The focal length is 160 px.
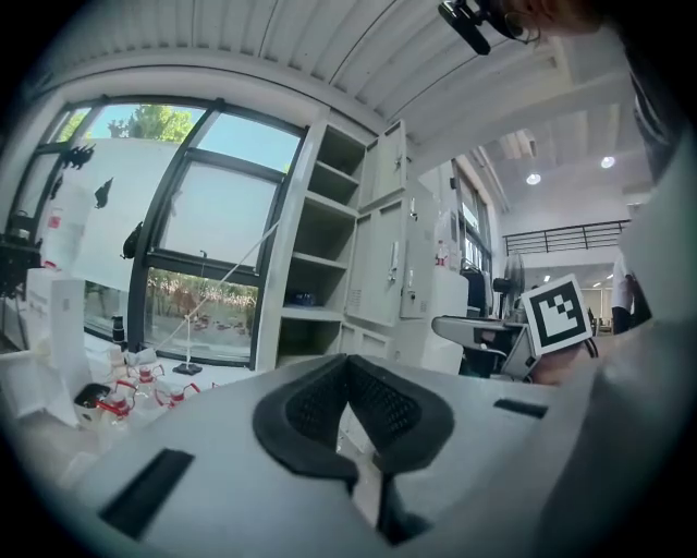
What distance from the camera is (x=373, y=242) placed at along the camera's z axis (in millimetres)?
599

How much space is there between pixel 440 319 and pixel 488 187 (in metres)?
6.605

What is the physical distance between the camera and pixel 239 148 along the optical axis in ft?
3.534

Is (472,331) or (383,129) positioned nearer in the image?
(472,331)

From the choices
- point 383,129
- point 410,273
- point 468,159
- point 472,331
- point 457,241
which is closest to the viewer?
point 472,331

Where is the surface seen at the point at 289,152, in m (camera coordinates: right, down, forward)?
(-0.559, -1.176, 1.310)

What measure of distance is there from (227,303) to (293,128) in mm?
1737

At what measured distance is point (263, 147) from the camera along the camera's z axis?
1.187 metres

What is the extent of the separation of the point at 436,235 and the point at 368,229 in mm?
810

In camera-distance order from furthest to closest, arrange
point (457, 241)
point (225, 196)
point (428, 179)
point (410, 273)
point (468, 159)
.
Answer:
point (468, 159)
point (457, 241)
point (428, 179)
point (225, 196)
point (410, 273)

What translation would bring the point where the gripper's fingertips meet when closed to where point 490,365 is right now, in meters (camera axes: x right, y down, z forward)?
(0.196, 0.076, 0.065)

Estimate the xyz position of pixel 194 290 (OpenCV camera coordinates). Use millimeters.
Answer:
(-1075, 105, 909)

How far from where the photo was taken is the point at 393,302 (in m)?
0.476

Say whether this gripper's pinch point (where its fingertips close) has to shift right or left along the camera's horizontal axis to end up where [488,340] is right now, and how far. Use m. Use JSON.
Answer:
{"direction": "right", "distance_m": 0.153}

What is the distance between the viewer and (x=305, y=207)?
2.173ft

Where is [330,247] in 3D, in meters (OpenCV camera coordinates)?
(-0.101, -0.160, 0.945)

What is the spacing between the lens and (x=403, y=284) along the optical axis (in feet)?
2.773

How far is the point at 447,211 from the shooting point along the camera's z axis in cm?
138.4

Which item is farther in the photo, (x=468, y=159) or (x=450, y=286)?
(x=468, y=159)

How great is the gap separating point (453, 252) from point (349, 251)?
2023 mm

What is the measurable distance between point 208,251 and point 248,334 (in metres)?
0.672

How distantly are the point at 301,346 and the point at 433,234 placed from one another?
109.9 cm

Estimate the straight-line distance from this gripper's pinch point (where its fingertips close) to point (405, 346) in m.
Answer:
0.872

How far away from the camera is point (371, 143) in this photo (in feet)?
2.386

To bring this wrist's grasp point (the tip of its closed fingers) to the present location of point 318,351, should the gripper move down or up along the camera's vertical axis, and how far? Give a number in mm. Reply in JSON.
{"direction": "down", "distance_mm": 339}

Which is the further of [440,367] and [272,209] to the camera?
[272,209]

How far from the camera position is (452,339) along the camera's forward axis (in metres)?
0.184
